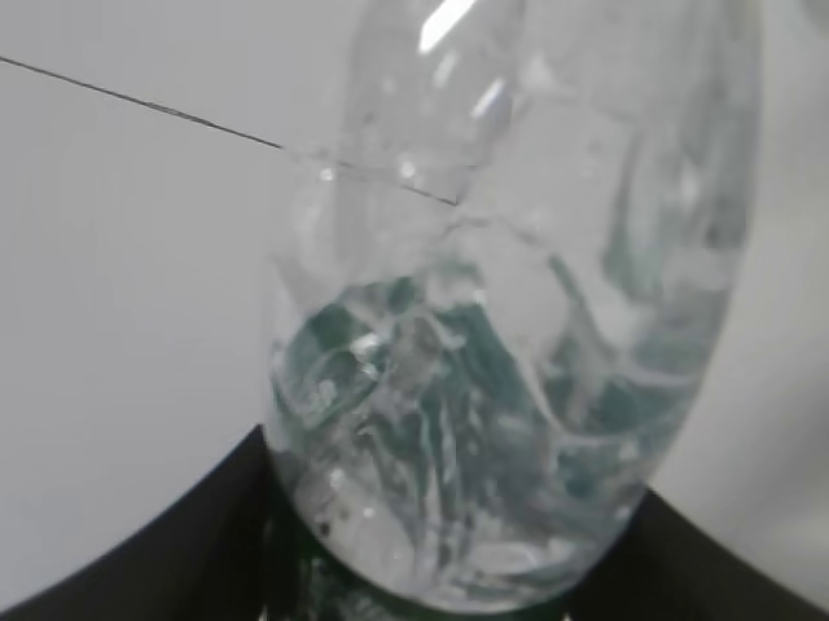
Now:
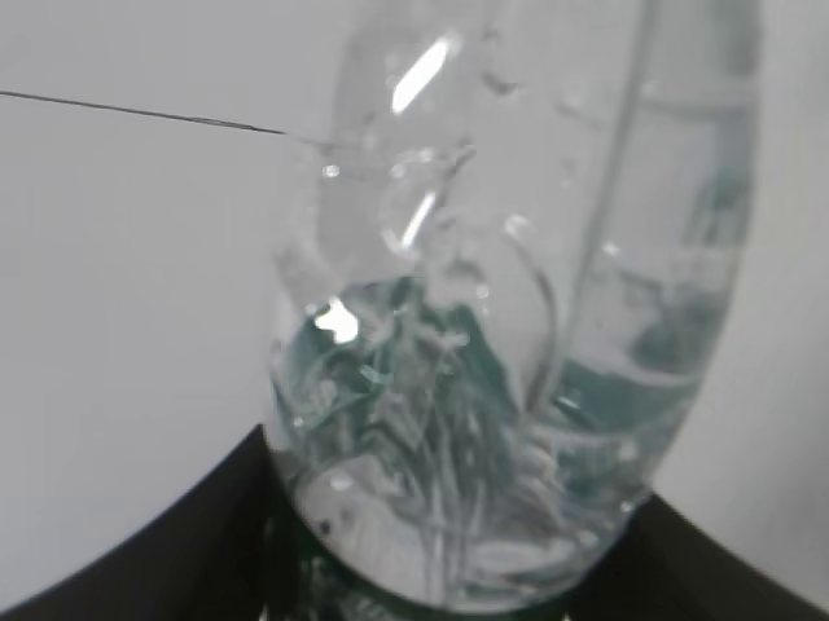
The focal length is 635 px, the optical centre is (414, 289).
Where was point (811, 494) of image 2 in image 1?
hidden
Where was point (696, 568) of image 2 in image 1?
on the gripper
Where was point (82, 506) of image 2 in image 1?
out of view
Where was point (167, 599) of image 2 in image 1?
on the gripper
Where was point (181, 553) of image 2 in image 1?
on the gripper
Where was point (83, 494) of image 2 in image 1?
out of view
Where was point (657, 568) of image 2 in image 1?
on the gripper
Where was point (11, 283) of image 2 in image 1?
out of view
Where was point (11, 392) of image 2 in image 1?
out of view
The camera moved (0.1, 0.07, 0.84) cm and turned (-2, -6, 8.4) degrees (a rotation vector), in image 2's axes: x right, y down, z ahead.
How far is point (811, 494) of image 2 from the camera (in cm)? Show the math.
Same point in image 1: hidden, so can't triangulate
Depth by eye: about 20.5 cm
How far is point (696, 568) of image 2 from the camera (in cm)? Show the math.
Same point in image 1: it moves with the camera, so can't triangulate
Depth by eye: about 7.6 cm
